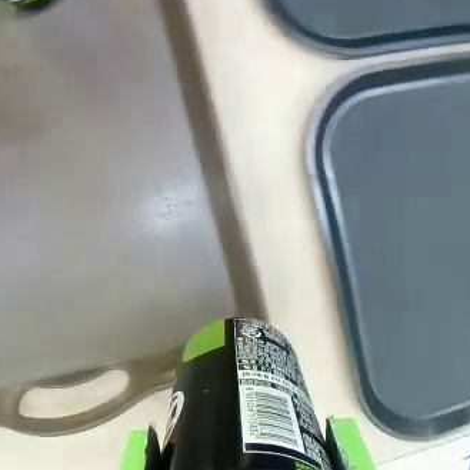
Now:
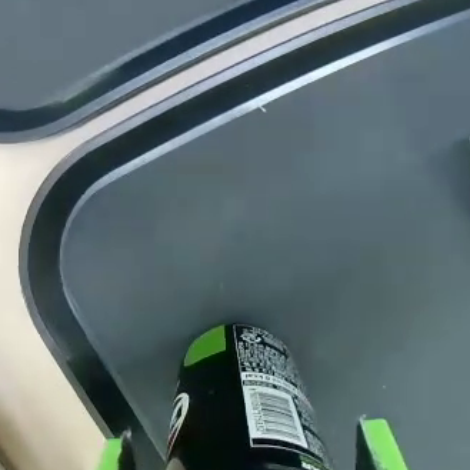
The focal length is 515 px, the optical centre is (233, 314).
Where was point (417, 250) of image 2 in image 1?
out of view
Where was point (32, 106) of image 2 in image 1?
[329, 35]
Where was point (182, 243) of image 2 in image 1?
[402, 143]
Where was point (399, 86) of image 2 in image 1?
out of view
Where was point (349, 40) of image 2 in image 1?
out of view
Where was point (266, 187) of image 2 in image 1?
[454, 125]
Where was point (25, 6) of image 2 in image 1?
out of view
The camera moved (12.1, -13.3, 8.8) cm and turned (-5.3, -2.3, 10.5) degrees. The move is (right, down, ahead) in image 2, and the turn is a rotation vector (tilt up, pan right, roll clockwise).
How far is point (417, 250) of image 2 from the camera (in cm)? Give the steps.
Same point in image 1: out of view, so can't triangulate
Depth: about 21.8 cm
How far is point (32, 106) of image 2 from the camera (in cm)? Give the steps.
Same point in image 1: (329, 35)
Lens distortion: too large to triangulate
Depth: about 19.1 cm
